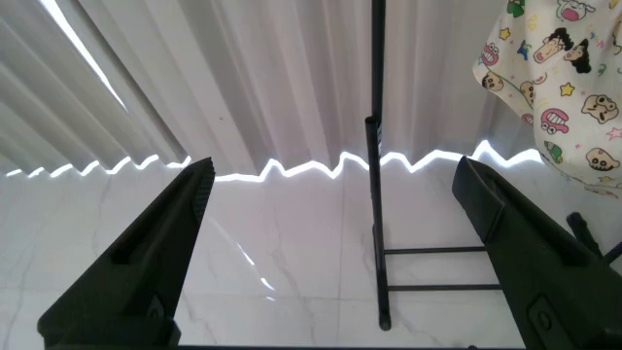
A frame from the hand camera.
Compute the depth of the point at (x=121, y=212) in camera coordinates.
Roughly 5.1 feet from the viewpoint.
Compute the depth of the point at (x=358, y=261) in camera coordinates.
Roughly 4.1 feet from the viewpoint.
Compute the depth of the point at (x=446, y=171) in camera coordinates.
Roughly 4.6 feet from the viewpoint.
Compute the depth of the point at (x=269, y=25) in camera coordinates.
Roughly 3.5 feet from the viewpoint.
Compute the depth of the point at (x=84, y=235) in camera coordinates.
Roughly 5.0 feet from the viewpoint.
